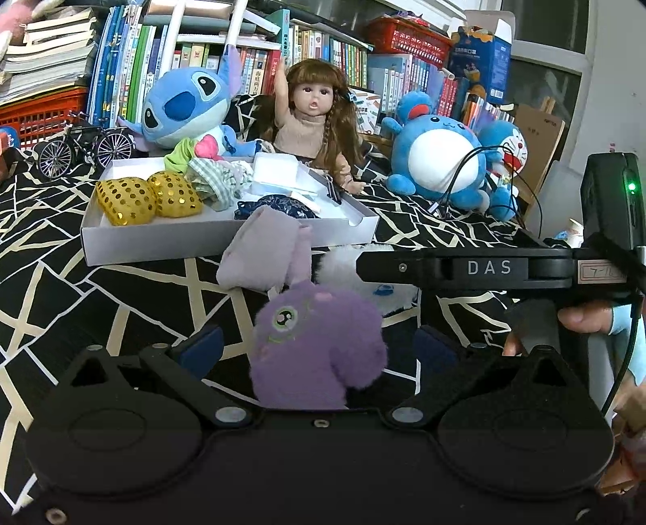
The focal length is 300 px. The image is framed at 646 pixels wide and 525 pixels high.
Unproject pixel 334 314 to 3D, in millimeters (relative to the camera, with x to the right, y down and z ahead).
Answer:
(7, 30, 152)

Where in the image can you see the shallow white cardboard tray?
[226,242]

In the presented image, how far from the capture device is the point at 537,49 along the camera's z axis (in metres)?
0.60

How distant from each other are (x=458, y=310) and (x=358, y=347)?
172 millimetres

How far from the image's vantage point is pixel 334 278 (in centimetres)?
22.3

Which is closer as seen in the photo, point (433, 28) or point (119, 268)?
point (119, 268)

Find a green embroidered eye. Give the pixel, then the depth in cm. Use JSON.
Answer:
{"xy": [285, 318], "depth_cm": 15.7}

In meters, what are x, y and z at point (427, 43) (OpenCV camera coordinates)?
(0.279, -0.556, 0.612)

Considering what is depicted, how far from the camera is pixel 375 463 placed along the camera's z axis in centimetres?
4.4

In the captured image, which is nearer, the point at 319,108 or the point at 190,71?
the point at 190,71

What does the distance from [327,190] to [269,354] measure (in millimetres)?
319

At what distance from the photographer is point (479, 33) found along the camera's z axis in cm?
58.9

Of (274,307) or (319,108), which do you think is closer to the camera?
(274,307)

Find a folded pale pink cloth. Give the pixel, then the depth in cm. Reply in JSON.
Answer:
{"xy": [263, 250], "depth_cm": 20.8}

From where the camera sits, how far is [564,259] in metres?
0.11

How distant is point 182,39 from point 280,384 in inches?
22.39

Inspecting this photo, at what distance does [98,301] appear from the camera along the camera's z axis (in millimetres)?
174

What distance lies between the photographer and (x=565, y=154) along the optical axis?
61.3 centimetres

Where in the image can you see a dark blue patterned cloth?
(279,204)

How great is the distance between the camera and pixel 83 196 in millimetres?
302

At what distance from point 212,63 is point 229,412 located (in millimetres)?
617
